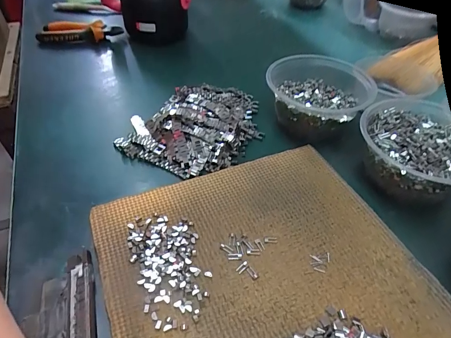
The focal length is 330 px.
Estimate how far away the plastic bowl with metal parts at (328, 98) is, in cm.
44.2
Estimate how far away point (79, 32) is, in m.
0.625
